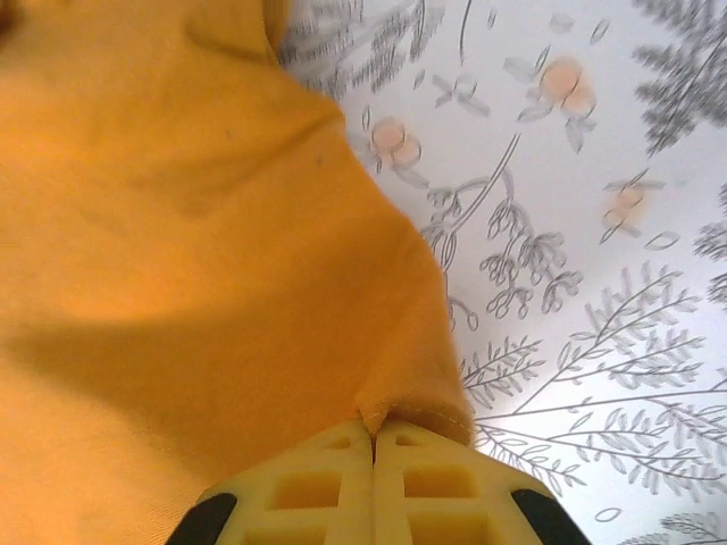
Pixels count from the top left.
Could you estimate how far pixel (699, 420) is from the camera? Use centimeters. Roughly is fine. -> That's 14cm.
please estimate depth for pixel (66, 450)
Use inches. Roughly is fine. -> Close to 6in.
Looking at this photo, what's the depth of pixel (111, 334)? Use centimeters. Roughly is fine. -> About 15cm.
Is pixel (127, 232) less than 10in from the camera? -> Yes.
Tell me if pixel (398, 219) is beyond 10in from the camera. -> No.
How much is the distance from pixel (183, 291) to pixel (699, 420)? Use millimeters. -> About 171mm, straight-line.
